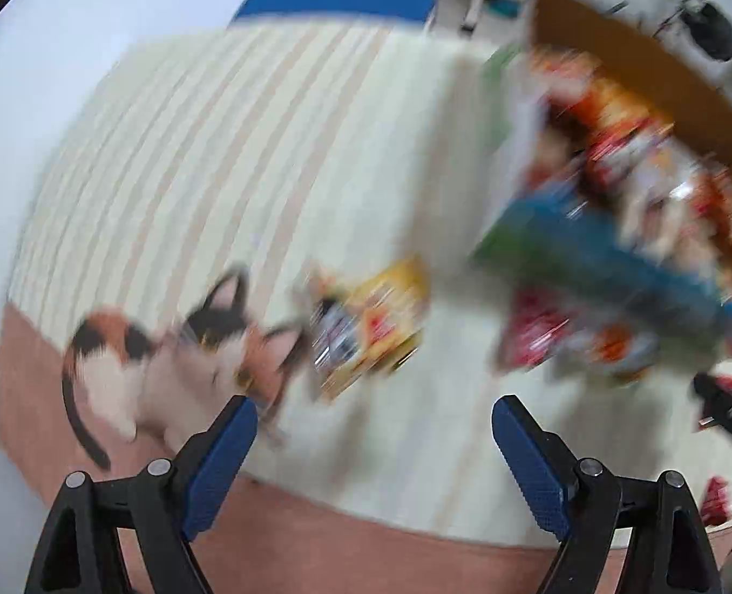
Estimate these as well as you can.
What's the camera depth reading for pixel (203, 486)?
6.3 cm.

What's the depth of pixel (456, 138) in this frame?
24.2 cm.

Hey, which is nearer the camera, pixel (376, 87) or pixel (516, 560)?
Pixel (516, 560).

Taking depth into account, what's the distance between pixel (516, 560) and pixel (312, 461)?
18.8 cm.

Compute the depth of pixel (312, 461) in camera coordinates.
21.1 cm.

